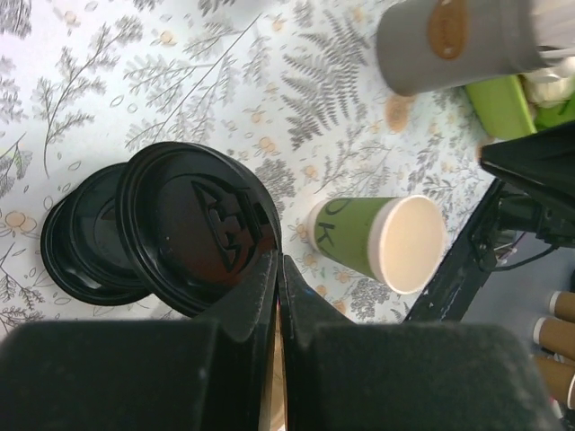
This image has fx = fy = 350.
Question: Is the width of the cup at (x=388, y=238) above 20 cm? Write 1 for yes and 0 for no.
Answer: 0

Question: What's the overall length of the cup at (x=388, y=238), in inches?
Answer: Best guess, 4.9 in.

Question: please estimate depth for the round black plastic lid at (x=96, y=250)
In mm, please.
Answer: Estimated at 236 mm.

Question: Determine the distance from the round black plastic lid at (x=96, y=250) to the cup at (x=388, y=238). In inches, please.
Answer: About 8.4 in apart.

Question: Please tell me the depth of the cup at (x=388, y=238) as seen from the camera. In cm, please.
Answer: 27.8 cm or so.

